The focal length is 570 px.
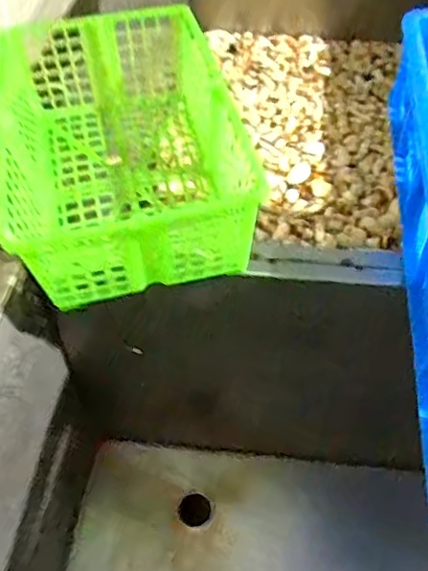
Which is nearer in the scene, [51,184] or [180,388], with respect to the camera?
[51,184]

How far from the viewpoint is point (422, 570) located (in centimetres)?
71.8

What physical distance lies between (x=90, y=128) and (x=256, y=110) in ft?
1.753

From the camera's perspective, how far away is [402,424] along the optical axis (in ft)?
2.447

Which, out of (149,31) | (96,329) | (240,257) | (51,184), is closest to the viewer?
(240,257)

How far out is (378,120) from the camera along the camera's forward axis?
3.745 feet

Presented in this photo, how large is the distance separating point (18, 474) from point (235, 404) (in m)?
0.324

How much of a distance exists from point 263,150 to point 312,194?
0.445ft

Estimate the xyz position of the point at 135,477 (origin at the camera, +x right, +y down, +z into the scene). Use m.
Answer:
(-0.111, 0.271, 0.787)

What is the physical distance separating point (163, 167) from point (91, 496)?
17.82 inches

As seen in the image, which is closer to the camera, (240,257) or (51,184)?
(240,257)

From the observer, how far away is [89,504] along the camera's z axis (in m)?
0.755

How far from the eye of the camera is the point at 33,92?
2.204ft

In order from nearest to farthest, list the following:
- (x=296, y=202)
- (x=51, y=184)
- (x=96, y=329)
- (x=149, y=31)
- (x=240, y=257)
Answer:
1. (x=240, y=257)
2. (x=51, y=184)
3. (x=149, y=31)
4. (x=96, y=329)
5. (x=296, y=202)

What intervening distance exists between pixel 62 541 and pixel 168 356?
0.278m

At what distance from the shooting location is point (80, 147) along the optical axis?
2.159ft

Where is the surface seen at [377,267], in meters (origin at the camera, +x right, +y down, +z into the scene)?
(0.157, -0.017, 0.542)

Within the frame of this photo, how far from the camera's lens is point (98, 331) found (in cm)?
76.4

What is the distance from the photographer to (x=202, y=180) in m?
0.633

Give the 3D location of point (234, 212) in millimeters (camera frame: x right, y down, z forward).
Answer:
(16, -59, 461)

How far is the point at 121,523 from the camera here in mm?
754

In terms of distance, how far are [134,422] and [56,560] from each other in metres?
0.211

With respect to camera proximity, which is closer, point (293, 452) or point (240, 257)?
point (240, 257)
